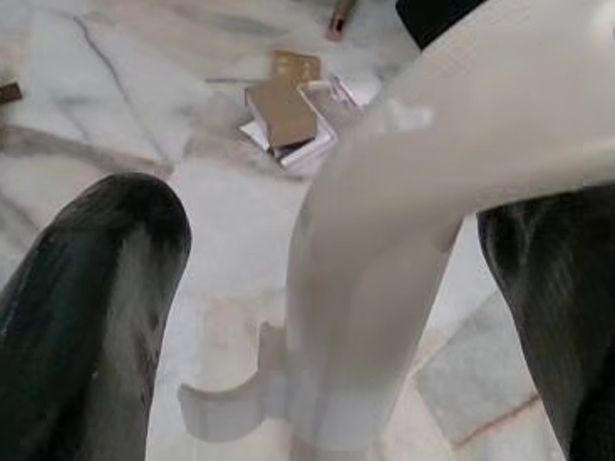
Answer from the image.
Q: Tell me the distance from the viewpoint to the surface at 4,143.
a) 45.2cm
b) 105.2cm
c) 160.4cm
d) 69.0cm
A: b) 105.2cm
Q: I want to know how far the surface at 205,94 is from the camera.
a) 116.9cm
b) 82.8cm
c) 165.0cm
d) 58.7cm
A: a) 116.9cm
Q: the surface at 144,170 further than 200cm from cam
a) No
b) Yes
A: a) No
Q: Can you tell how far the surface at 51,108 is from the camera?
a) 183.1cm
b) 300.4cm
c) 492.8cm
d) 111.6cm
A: d) 111.6cm
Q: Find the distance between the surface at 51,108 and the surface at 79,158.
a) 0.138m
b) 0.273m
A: a) 0.138m
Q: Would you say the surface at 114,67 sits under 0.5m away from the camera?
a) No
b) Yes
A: a) No
